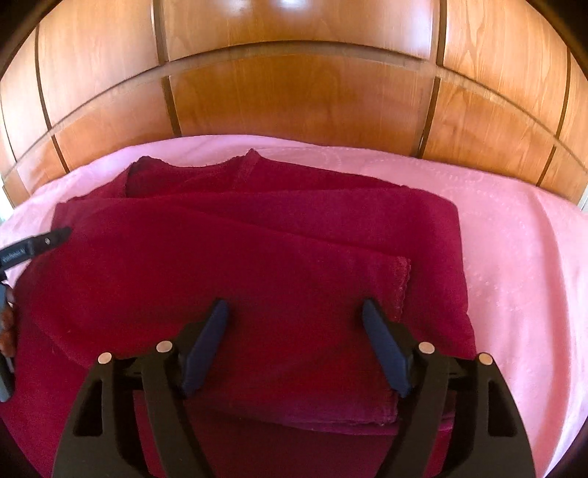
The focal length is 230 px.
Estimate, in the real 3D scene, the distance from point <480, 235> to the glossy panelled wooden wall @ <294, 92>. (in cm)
Looks like 28.7 cm.
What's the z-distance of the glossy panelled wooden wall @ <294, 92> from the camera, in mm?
The glossy panelled wooden wall @ <294, 92> sits about 264 mm away.
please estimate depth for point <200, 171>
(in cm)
Maybe 19.5 cm.
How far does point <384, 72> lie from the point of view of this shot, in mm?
About 225 mm.
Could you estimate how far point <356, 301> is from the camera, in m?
The camera is 0.108 m from point <356, 301>.
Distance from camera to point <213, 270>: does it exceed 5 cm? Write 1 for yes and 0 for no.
1
